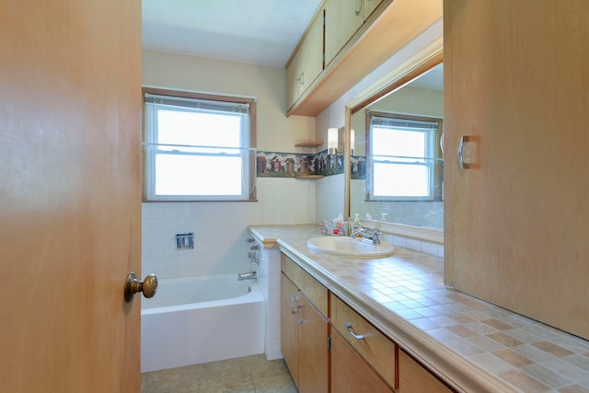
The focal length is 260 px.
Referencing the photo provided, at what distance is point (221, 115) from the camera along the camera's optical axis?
2.49m

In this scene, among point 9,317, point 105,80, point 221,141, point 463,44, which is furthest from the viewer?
point 221,141

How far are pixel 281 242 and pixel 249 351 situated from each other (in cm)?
89

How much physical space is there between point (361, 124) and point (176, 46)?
1.69 m

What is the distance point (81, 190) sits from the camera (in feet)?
1.39

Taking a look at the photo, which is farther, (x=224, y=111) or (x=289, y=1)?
(x=224, y=111)

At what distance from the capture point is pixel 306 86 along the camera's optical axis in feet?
6.58

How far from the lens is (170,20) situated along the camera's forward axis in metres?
1.89

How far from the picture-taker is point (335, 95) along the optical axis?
2.05 meters

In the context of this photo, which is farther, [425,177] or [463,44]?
[425,177]

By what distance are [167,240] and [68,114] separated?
212cm

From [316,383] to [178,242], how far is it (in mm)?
1683

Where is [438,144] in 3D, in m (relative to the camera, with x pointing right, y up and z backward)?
(0.67, 0.24, -1.22)

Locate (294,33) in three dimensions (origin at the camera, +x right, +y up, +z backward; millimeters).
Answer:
(4, 1255, -2031)

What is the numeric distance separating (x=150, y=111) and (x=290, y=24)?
1.38m

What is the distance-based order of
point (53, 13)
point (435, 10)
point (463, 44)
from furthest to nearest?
1. point (435, 10)
2. point (463, 44)
3. point (53, 13)

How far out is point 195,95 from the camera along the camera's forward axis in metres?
2.39

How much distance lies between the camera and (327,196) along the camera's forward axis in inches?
94.0

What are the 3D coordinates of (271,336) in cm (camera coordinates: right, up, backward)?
(-16, -97, -183)

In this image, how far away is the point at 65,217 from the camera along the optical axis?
0.39 meters

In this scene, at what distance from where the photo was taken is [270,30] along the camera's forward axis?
1997 mm

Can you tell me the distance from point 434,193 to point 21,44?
4.50ft

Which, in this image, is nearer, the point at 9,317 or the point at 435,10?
the point at 9,317
